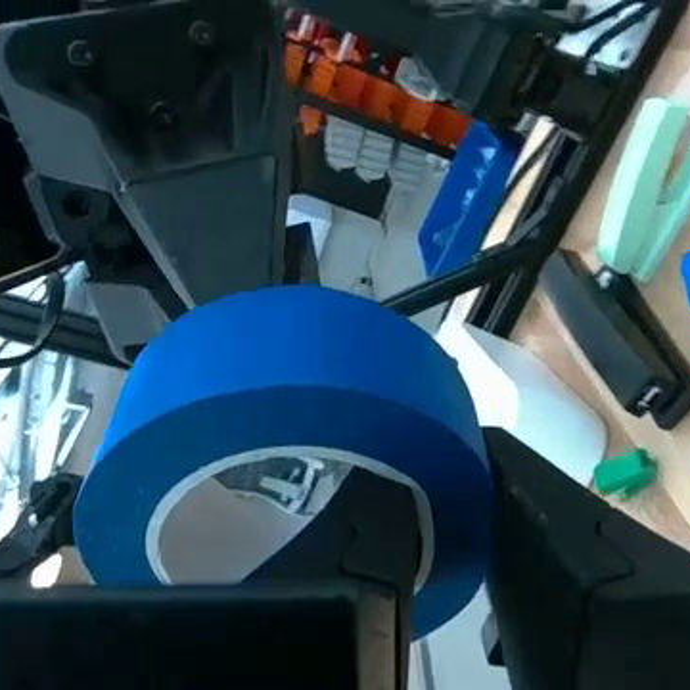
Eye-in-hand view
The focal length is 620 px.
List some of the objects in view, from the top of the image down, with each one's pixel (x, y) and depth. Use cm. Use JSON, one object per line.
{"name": "white plastic object", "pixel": [342, 138], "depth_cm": 256.7}
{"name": "white plastic object", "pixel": [376, 150], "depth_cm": 259.8}
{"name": "white plastic object", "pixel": [409, 167], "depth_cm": 274.5}
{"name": "blue plastic bin", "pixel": [455, 227], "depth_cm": 228.2}
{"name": "white plastic object", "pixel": [512, 390], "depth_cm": 41.9}

